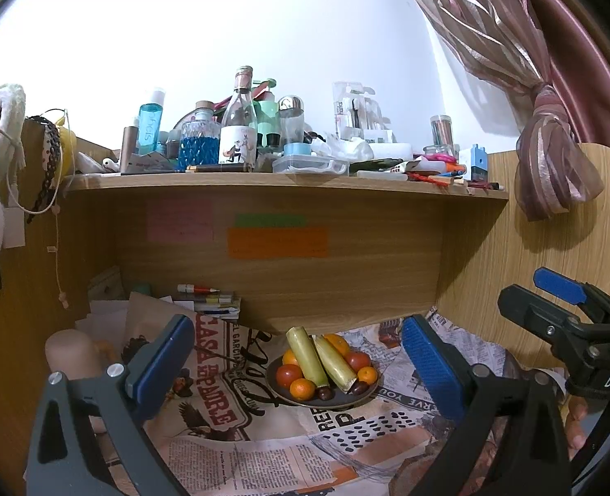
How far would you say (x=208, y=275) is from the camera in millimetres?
492

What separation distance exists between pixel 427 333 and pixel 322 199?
17.70 inches

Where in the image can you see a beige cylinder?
(71, 351)

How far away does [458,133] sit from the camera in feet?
1.738

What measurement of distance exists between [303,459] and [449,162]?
50.5 centimetres

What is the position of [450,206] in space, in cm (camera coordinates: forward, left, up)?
(54.8, -36.3, 10.1)

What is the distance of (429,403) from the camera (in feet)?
1.040

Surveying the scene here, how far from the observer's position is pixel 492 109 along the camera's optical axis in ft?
1.308

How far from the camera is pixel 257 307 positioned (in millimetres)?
524

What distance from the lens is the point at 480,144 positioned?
0.463m

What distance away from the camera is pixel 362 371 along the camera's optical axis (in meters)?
0.374

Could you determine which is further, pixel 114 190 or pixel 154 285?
pixel 154 285

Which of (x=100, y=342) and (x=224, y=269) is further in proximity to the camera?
(x=224, y=269)

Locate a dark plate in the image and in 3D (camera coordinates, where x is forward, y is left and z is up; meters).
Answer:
(288, 397), at (0.331, 0.023, -0.223)

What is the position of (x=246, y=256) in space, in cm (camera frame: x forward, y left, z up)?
(50.4, 11.8, -1.8)

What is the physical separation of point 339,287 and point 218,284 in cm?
26.3

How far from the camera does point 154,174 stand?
0.253m

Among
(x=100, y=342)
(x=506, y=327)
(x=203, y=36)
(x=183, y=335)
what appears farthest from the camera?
(x=203, y=36)

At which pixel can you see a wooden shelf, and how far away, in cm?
(282, 181), 28.5 cm

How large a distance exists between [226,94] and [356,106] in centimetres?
27.7
